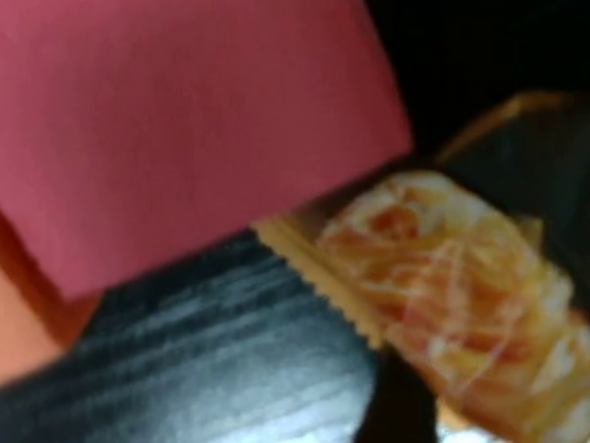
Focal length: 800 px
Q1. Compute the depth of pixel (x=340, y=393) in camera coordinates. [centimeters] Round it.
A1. 13 centimeters

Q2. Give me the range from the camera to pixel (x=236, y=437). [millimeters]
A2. 136 millimeters

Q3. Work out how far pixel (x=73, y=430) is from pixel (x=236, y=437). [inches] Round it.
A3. 1 inch

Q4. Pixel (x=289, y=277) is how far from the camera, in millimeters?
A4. 124 millimeters

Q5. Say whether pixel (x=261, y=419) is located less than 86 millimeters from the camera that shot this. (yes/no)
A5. no

